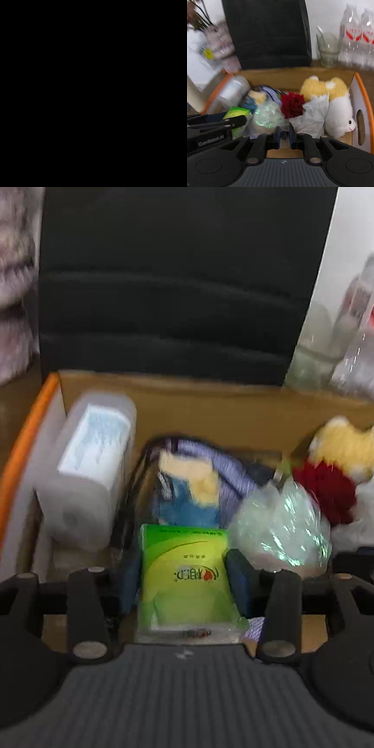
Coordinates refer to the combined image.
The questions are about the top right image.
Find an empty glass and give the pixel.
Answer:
(328, 50)

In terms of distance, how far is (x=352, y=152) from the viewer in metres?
0.051

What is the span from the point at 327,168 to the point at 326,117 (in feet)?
0.458

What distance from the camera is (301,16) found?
0.654ft

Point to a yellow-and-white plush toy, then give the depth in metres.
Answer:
(334, 103), 0.174 metres

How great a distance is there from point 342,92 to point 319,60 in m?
0.228

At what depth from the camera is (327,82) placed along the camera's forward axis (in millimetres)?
202

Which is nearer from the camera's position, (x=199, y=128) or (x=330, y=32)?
(x=199, y=128)

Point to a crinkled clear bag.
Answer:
[268, 115]

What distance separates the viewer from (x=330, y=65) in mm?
327

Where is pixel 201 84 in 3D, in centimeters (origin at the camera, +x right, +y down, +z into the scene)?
(-79.5, -11.4, 86.9)

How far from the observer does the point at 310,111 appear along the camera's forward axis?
17.8 centimetres

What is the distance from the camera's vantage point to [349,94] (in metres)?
0.180

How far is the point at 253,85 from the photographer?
29.3 centimetres

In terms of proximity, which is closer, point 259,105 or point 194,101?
point 259,105

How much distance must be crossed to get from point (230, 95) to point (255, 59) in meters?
0.172

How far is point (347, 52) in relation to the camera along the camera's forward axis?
0.952ft

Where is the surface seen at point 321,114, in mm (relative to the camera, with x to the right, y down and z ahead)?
(70, 36, 172)

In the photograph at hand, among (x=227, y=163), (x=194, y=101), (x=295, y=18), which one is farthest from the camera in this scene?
(x=194, y=101)

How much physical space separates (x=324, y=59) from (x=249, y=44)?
0.251 metres
